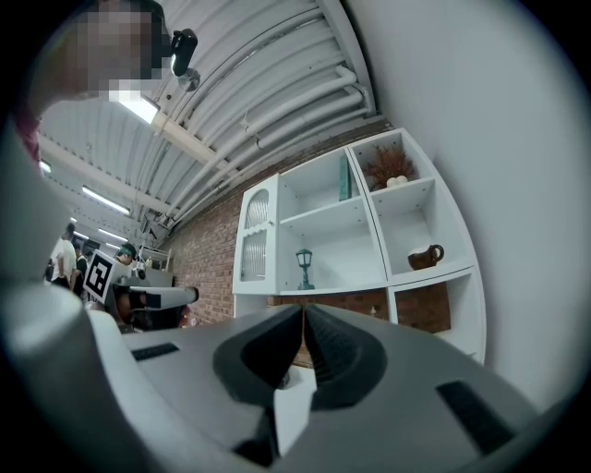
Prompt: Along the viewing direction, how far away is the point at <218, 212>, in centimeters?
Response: It's 173.4 cm away.

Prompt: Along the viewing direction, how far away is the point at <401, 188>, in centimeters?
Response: Roughly 43.0 cm.

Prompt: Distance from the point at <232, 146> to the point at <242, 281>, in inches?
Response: Around 49.4 in, point to point.

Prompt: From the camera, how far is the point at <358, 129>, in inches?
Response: 40.9 in, roughly.

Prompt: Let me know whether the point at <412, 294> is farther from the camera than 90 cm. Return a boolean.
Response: false

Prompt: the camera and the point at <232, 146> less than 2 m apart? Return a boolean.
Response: true

